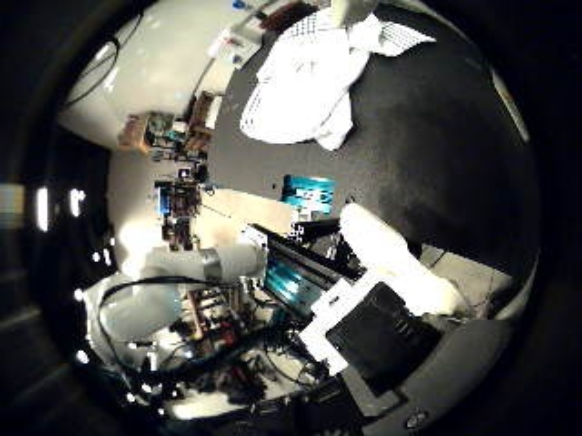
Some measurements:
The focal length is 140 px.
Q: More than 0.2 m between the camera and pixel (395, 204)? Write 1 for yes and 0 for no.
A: 0
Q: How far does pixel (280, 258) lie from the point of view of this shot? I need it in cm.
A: 33.0 cm
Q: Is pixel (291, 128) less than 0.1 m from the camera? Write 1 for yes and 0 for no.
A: 0
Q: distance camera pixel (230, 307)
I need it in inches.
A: 93.2 in
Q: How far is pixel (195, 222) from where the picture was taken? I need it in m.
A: 3.965 m
